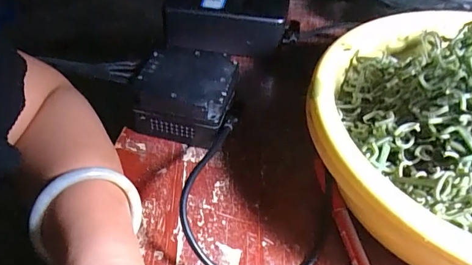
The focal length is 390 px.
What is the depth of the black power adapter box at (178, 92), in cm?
34.4
